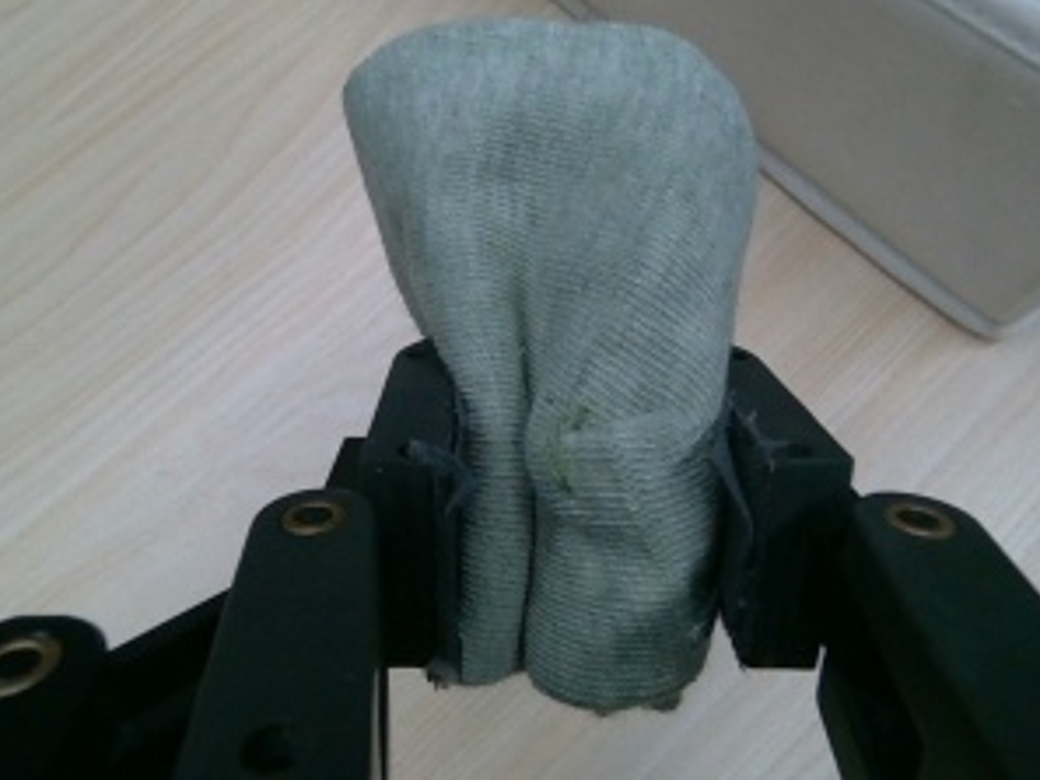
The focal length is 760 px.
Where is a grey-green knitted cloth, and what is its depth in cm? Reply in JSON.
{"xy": [551, 134], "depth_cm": 8.7}
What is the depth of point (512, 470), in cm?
8.9
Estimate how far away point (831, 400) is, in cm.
24.2
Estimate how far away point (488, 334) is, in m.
0.089
